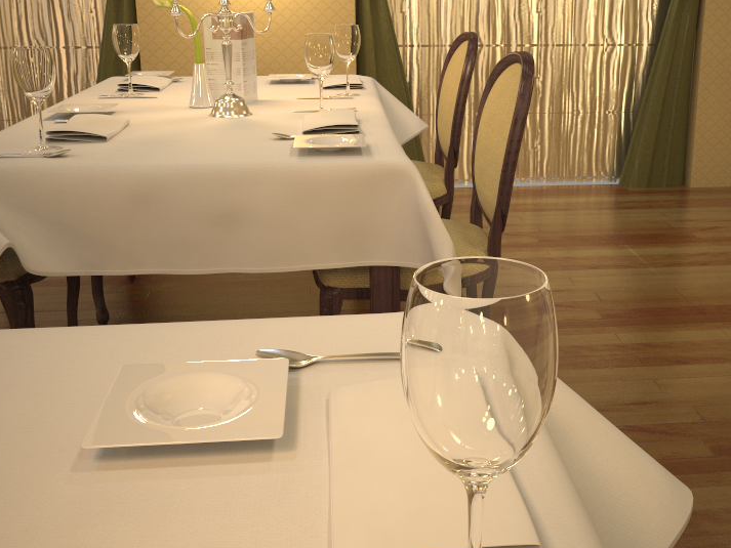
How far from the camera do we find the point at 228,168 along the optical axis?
196 centimetres

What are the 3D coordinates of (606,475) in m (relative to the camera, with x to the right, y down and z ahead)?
(0.26, 0.22, 0.99)

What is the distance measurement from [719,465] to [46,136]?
182 centimetres

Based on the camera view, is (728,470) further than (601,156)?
No

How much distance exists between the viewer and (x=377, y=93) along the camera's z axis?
3146 millimetres

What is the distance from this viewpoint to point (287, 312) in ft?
10.6

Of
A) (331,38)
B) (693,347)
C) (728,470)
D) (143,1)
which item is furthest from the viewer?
(143,1)

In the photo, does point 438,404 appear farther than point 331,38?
No

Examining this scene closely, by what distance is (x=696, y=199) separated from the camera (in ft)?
15.4

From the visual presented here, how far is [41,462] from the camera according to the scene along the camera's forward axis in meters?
0.77

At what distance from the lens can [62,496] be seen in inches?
28.4

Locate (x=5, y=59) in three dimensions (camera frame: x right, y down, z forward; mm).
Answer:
(-1844, -1103, 4756)

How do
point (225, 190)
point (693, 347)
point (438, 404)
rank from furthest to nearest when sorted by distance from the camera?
point (693, 347), point (225, 190), point (438, 404)

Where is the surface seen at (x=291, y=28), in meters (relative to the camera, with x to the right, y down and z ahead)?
(-0.37, -1.25, 4.59)

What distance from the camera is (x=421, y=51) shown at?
483 centimetres

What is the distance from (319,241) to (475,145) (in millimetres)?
727

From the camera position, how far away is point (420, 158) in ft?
16.1

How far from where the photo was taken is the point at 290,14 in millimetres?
4571

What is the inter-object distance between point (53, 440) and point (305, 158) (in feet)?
4.11

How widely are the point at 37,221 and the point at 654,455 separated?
1535mm

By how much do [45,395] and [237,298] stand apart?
8.14 ft

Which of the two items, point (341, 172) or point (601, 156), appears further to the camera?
point (601, 156)

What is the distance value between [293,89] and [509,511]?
2661 mm
